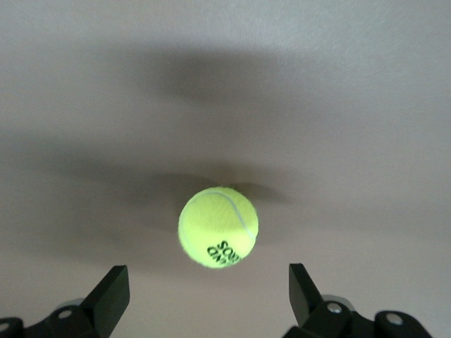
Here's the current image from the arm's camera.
Operator: Tell me how far into the scene the yellow-green tennis ball near (x=218, y=222) sits, measured from the camera. (in centimetres) Answer in JSON.
Robot: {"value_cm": 20.6}
Operator: How wide is the yellow-green tennis ball near (x=218, y=222) from the gripper's point of view, in centimetres? Answer in JSON.
Robot: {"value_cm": 6.6}
